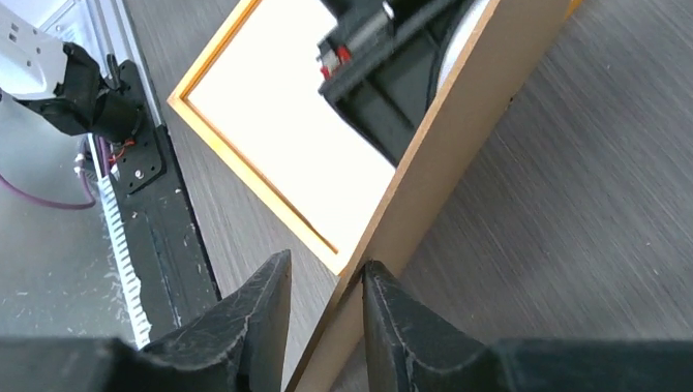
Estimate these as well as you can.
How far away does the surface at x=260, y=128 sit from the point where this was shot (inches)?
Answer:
20.7
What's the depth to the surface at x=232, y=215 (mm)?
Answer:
511
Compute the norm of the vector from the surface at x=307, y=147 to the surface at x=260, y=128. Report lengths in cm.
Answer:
7.2
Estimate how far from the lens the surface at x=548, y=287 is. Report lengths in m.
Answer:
0.366
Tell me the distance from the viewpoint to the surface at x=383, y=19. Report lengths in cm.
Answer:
24.9
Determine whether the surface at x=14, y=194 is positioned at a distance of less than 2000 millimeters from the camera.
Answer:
yes
